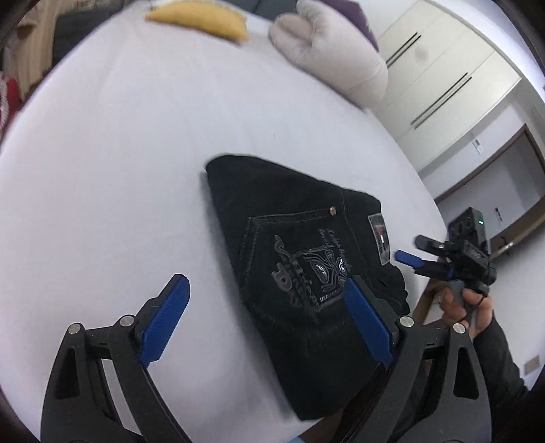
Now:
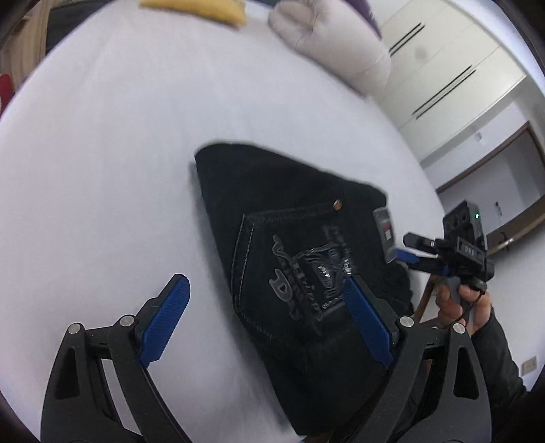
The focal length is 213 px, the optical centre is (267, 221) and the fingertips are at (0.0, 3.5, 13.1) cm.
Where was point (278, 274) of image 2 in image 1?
[279, 268]
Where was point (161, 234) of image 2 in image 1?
[175, 234]
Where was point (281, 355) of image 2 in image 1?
[283, 339]
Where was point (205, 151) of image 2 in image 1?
[215, 162]
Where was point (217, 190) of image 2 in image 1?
[226, 196]
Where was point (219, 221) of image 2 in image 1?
[227, 223]
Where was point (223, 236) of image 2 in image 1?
[231, 235]
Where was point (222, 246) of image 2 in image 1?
[231, 244]
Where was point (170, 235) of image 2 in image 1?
[183, 235]
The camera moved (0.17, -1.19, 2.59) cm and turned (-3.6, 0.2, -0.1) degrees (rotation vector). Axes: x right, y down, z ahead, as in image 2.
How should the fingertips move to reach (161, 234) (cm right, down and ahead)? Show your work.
Match in image 1: (175, 234)
Lens distortion: too large to triangulate
Estimated depth ≈ 17.2 cm
Right of the camera ≈ -9.3 cm
Down from the camera ≈ 1.2 cm
From the fingertips = (right, down, depth) - fingertips = (-9.3, 1.2, 17.2) - (0.0, 3.5, 13.1) = (-9.3, -2.3, 4.1) cm
Between the fingers? no
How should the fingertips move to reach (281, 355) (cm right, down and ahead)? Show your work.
Match in image 1: (283, 339)
Lens distortion: too large to triangulate
Estimated depth ≈ 14.1 cm
Right of the camera ≈ 1.1 cm
Down from the camera ≈ 10.3 cm
From the fingertips = (right, down, depth) - fingertips = (1.1, 10.3, 14.1) - (0.0, 3.5, 13.1) = (1.1, 6.8, 1.0) cm
Between the fingers? no
